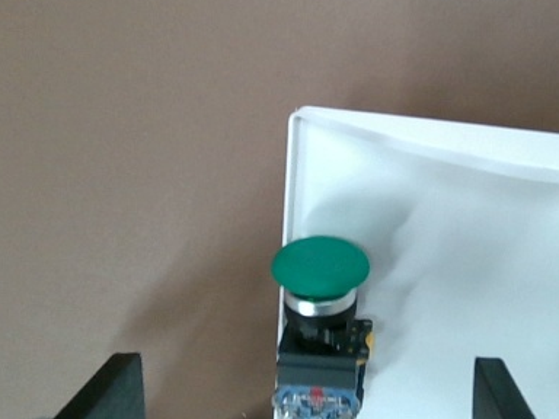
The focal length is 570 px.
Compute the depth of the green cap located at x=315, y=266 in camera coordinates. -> 24.6 cm.
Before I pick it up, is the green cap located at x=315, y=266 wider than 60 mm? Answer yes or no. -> No.
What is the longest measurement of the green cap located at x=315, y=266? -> 4.2 cm.
